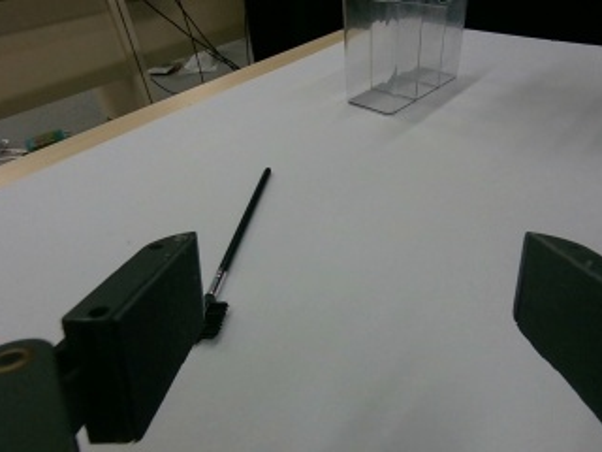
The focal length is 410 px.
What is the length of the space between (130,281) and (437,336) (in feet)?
0.547

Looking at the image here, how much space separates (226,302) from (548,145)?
11.33 inches

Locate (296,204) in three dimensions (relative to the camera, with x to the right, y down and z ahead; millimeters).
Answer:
(-3, -16, 300)

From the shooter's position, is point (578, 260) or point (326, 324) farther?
point (326, 324)

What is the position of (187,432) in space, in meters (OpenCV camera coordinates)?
(-0.049, 0.089, 0.179)

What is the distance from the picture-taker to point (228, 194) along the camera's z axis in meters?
0.317

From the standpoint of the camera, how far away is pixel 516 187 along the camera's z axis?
289mm

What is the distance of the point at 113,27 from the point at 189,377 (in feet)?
5.083

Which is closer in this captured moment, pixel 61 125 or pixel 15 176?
pixel 15 176

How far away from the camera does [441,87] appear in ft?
1.420

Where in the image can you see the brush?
(241, 230)

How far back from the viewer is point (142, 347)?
0.072 meters

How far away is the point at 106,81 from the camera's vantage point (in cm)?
150.1

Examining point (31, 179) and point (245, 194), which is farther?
point (31, 179)

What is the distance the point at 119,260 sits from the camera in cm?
27.0

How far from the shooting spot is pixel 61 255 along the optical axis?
0.281m

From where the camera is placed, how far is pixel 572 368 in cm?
7.9

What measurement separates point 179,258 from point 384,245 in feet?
0.614
